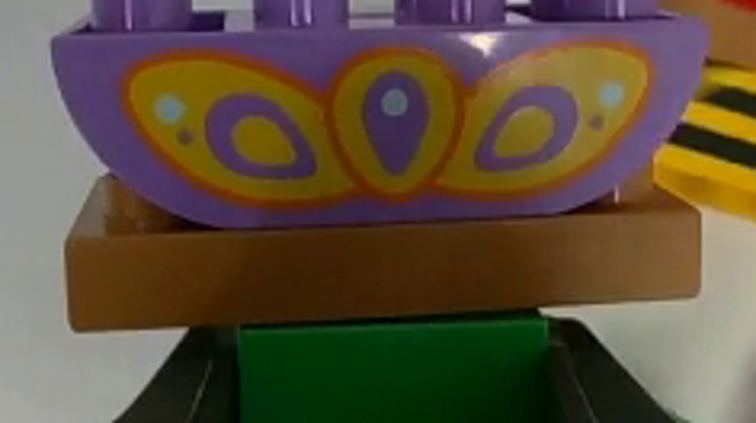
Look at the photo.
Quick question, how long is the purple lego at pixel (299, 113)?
roughly 59 millimetres

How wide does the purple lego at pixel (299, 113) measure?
roughly 19 millimetres

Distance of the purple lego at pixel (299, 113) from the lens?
roughly 116 millimetres

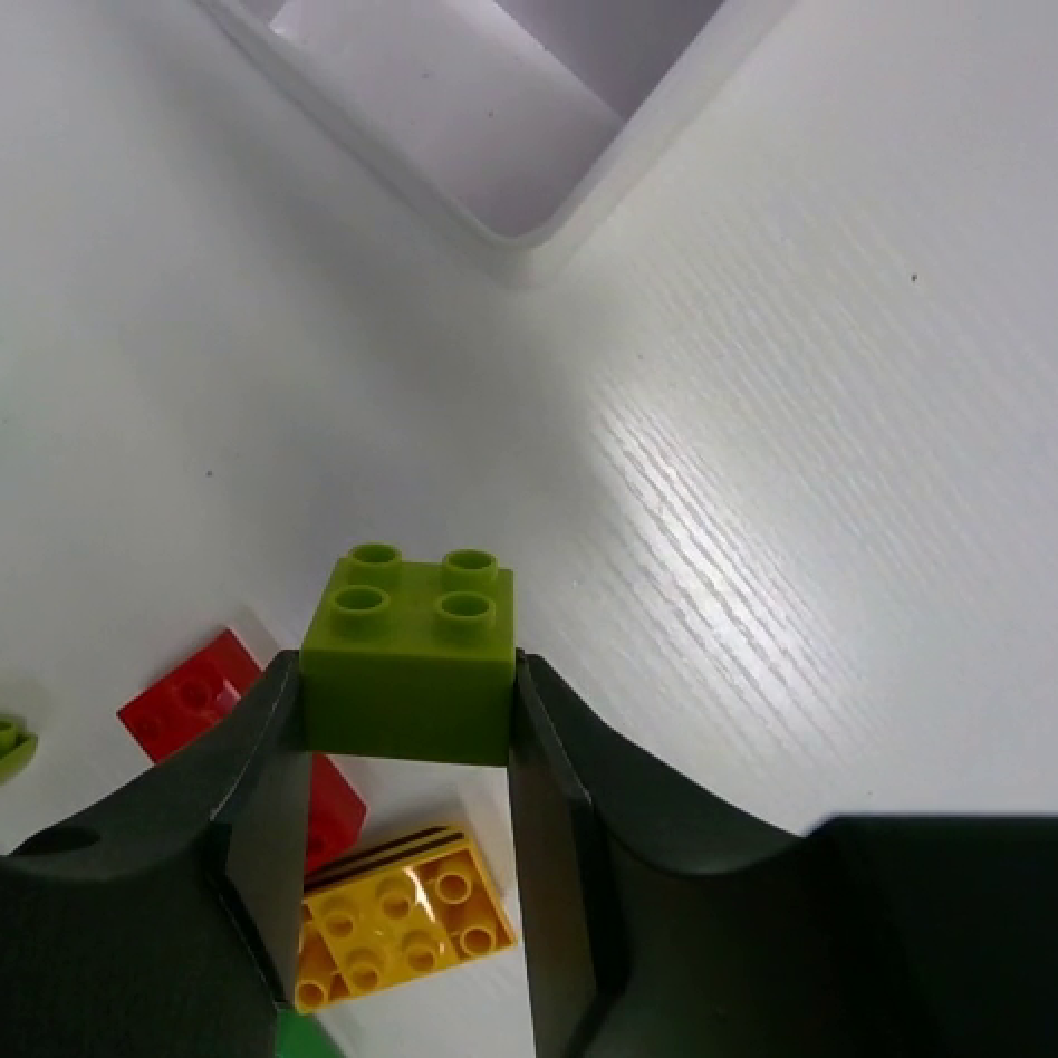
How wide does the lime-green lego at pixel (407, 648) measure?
roughly 31 millimetres

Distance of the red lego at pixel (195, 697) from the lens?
roughly 222 millimetres

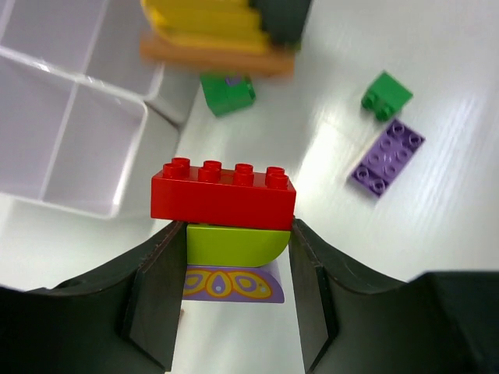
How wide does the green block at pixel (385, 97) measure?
roughly 31 millimetres

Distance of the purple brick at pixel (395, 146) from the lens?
roughly 252 millimetres

